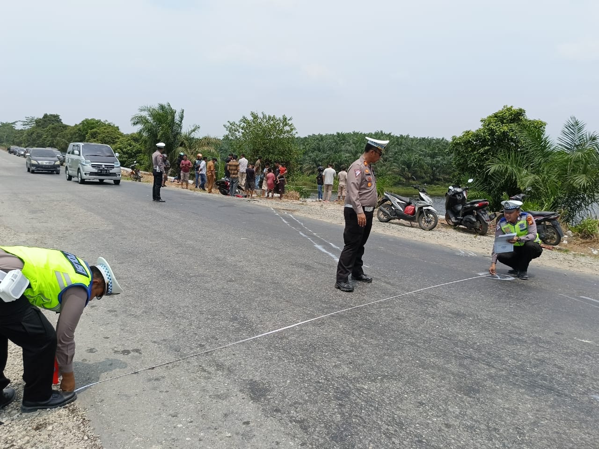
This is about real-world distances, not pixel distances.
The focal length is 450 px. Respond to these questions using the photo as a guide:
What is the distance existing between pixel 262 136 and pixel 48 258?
76.6 ft

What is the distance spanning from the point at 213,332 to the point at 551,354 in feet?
10.2

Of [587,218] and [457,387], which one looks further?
[587,218]

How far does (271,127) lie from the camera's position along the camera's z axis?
1005 inches

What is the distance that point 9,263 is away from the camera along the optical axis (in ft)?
8.70

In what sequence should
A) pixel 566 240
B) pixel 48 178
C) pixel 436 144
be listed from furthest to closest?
1. pixel 436 144
2. pixel 48 178
3. pixel 566 240

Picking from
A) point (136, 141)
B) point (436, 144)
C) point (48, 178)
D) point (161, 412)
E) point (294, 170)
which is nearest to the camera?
point (161, 412)

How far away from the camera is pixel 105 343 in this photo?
3895 mm

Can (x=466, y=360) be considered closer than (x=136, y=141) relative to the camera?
Yes

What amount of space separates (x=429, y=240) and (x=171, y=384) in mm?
8866

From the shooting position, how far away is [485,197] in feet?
47.6

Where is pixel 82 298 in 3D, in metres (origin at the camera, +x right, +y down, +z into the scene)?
(-1.40, 0.48, 2.89)

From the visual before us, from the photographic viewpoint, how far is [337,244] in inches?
353

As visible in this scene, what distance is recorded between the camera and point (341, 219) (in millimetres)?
13812

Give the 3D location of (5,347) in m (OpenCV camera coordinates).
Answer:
(-1.92, 0.81, 2.94)

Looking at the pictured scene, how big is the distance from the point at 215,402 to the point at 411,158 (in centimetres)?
4863

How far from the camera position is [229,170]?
19234 mm

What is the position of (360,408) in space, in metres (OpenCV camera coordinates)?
(0.41, 1.24, 3.04)

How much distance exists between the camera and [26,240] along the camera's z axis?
303 inches

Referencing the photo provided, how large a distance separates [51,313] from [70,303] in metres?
1.89

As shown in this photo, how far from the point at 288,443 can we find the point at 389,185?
1896cm

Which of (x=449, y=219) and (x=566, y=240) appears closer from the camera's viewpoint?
(x=566, y=240)

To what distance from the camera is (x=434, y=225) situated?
12898 millimetres
